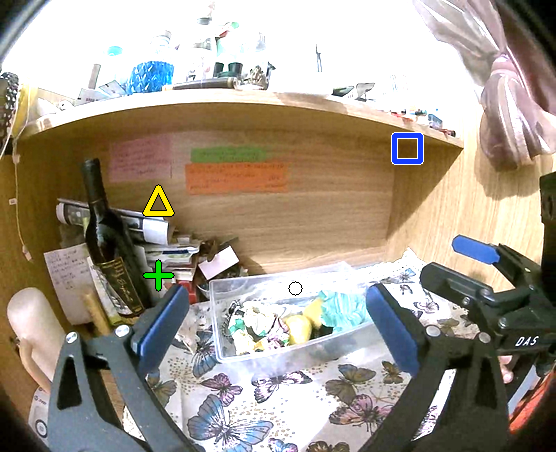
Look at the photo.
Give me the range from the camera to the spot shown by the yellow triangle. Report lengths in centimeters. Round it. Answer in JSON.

{"result_cm": 38}

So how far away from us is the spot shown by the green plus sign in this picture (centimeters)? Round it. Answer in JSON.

{"result_cm": 31}

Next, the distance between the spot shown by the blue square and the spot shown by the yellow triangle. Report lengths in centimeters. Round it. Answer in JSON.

{"result_cm": 60}

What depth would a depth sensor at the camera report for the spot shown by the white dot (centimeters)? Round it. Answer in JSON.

{"result_cm": 43}

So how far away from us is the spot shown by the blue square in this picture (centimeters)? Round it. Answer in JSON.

{"result_cm": 46}

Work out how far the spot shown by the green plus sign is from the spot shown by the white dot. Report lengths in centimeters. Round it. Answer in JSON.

{"result_cm": 27}

